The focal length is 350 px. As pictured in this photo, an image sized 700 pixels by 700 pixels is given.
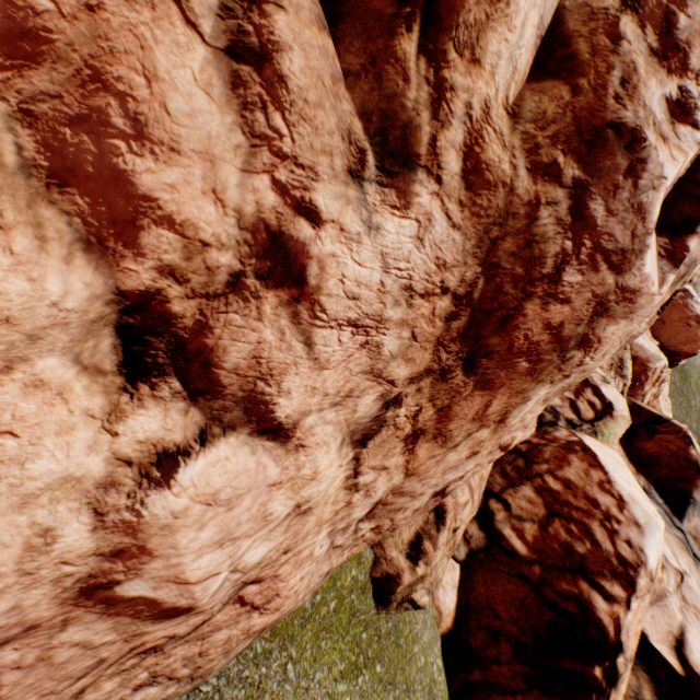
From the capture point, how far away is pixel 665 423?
33.7ft

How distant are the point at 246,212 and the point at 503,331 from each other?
1533 millimetres

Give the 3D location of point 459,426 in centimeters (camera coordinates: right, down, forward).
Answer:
(80, 56, 256)

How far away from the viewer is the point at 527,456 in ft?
20.7

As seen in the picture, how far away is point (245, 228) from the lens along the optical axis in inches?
60.5

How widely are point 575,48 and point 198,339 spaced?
261cm

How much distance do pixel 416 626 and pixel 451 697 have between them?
1368mm

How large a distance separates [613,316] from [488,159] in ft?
4.13

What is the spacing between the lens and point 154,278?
4.83ft

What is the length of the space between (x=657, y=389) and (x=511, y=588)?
13.3 metres

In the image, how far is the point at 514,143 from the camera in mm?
1917

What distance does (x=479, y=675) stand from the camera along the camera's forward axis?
4672mm

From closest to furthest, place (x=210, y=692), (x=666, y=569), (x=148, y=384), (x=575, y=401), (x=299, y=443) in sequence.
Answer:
(x=148, y=384) → (x=299, y=443) → (x=210, y=692) → (x=666, y=569) → (x=575, y=401)

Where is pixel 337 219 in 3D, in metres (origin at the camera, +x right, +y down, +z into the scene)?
(-0.06, -0.61, 1.63)

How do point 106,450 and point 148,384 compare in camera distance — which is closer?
point 106,450

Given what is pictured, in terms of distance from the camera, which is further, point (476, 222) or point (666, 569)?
point (666, 569)

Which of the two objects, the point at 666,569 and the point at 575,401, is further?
the point at 575,401

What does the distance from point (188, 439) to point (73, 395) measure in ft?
1.57

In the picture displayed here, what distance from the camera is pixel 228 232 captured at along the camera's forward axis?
1.52 metres

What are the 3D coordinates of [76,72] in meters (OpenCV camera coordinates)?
(-0.97, -0.98, 1.24)

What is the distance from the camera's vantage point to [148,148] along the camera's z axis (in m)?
1.37

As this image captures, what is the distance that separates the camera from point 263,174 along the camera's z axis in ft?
4.97

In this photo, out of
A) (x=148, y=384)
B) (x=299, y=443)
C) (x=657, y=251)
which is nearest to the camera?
(x=148, y=384)
